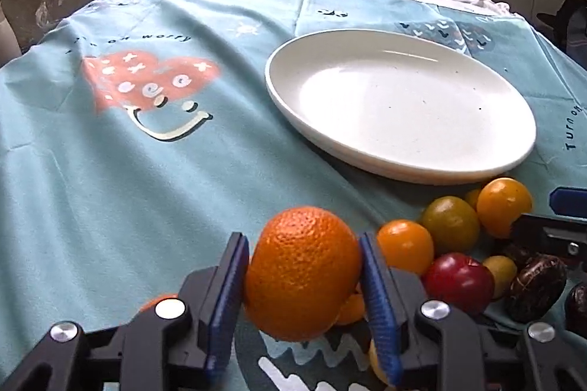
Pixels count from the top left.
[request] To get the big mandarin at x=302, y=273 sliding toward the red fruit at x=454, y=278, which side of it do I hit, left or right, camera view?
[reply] left
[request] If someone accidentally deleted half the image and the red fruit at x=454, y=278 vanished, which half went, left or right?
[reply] right
